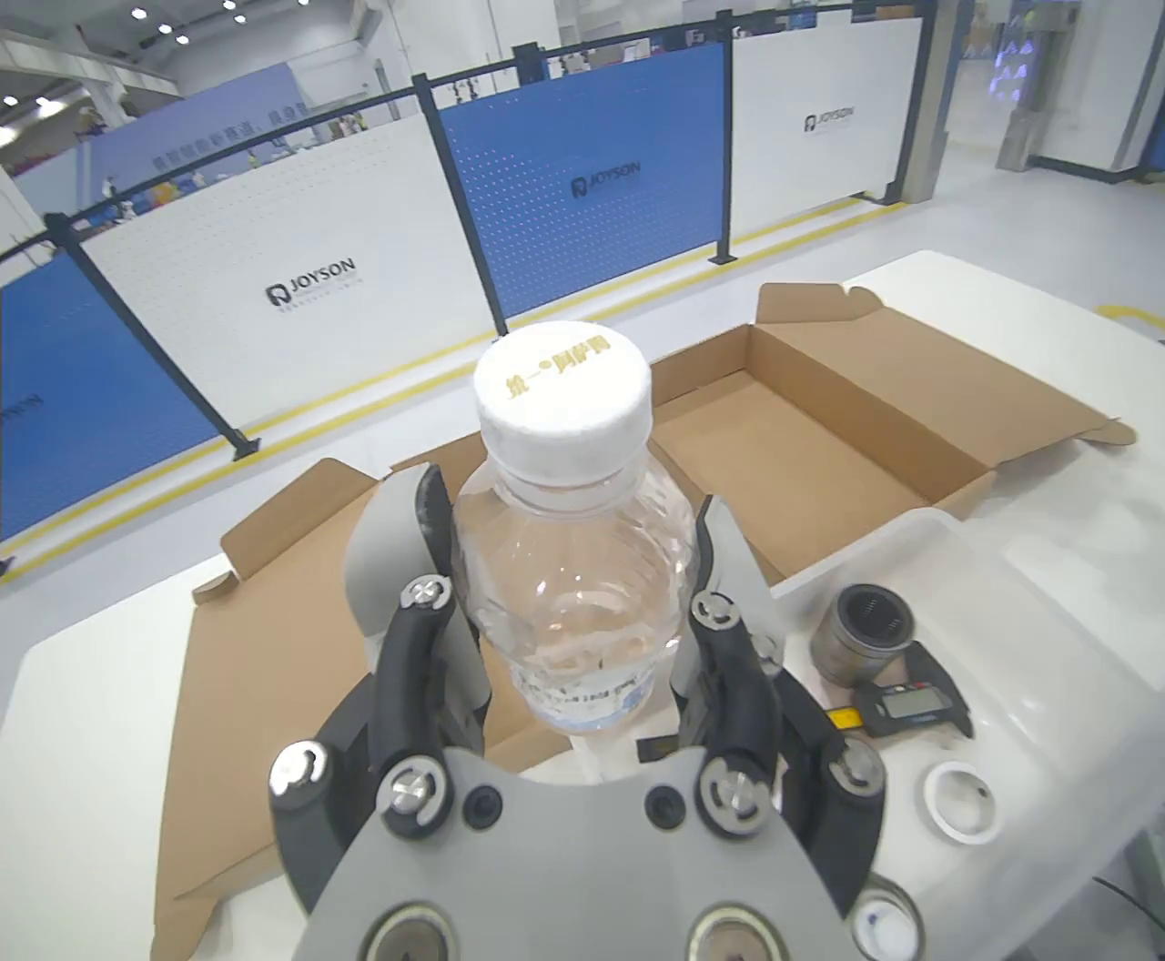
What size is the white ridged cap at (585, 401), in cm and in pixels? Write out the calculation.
Physical size ~ 3.3 cm
Edge pixels: (478, 407), (650, 399)
Size in the image = sqrt((650 - 478)**2 + (407 - 399)**2) = 172 px
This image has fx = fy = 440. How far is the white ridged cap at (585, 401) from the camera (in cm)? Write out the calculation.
Depth = focal length * physical size / size in the image = 440 * 3.3 / 172 = 8.4 cm
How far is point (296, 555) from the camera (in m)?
0.46
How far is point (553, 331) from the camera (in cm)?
9.3
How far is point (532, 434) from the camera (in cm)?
7.8
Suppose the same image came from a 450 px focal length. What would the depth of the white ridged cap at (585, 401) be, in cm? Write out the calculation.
Depth = focal length * physical size / size in the image = 450 * 3.3 / 172 = 8.6 cm
